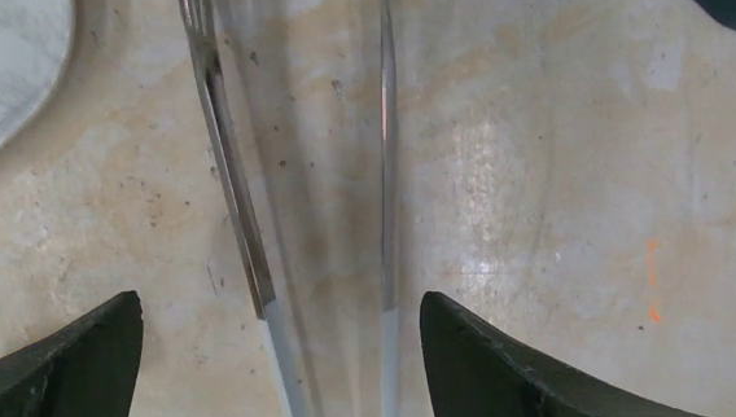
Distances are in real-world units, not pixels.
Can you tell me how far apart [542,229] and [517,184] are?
0.018 m

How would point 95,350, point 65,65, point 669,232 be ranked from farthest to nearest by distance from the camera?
point 669,232 > point 65,65 > point 95,350

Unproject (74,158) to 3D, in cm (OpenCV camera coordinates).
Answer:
(-10.7, -1.8, 19.2)

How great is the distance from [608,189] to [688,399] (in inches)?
3.28

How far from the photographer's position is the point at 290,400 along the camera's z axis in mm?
209

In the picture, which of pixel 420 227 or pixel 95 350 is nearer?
pixel 95 350

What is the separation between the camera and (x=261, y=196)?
19.7cm

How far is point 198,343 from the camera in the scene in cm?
20.5

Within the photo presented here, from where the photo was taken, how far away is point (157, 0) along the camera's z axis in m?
0.185

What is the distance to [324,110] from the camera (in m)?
0.193

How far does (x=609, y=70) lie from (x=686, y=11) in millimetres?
28

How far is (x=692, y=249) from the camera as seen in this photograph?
0.672 ft

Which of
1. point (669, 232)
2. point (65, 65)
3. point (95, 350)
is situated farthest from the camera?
point (669, 232)

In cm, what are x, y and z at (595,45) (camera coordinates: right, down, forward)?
(7.3, -5.3, 19.4)

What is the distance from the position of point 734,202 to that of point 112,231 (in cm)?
21.6

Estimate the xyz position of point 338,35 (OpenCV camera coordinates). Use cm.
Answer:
(-1.0, -5.8, 19.0)

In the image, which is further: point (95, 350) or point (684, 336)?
point (684, 336)

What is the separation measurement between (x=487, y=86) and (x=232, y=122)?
8.7 cm

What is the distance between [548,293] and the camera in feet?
0.675

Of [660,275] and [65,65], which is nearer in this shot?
[65,65]

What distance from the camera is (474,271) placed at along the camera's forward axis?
0.204 meters

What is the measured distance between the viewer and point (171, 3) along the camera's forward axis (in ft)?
0.609

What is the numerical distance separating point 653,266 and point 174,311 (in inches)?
6.75
